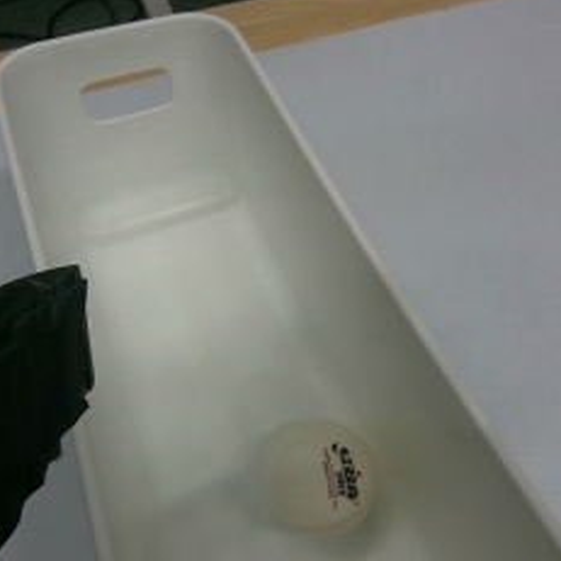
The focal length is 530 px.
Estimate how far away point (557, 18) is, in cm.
40.1
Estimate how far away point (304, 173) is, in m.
0.187
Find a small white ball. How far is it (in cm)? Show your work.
Position in the image: (319, 455)
Edges: (321, 421), (321, 530)
Size in pixels = 530 - 421 = 109 px
Physical size ≈ 4.2 cm
Depth = focal length × physical size / size in pixels = 530 × 4.2 / 109 = 20.4 cm
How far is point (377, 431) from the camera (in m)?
0.209
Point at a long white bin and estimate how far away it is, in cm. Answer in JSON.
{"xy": [253, 329], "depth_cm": 24.9}
